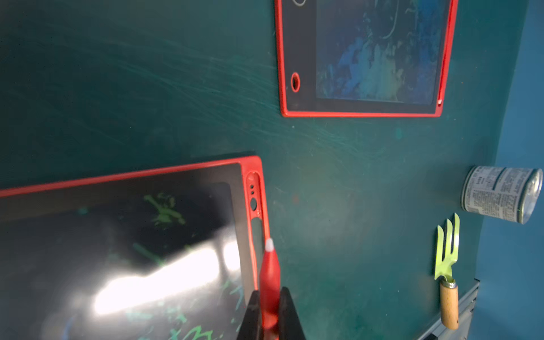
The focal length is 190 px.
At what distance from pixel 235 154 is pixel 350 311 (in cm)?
21.1

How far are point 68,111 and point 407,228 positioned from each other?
1.044 feet

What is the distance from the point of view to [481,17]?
0.762 ft

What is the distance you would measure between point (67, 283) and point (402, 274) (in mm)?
331

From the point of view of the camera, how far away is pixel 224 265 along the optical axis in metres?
0.131

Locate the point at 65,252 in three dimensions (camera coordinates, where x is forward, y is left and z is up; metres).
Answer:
(0.091, 0.097, -0.031)

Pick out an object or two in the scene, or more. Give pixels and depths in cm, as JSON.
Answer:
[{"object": "red stylus", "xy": [269, 273], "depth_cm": 8.4}, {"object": "green fork", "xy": [446, 256], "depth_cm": 30.3}]

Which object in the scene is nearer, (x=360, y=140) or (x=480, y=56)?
(x=360, y=140)

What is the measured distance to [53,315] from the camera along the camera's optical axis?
9.3 centimetres

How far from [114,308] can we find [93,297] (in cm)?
1.2

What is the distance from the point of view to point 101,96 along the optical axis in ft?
0.286

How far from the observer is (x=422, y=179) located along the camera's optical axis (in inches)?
9.27

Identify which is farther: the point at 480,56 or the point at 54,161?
the point at 480,56

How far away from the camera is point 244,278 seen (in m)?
0.140

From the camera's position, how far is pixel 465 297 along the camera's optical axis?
39.7 cm

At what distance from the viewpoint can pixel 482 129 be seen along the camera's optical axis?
29.5cm

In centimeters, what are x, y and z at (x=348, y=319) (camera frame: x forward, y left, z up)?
(21.6, -9.1, -14.5)
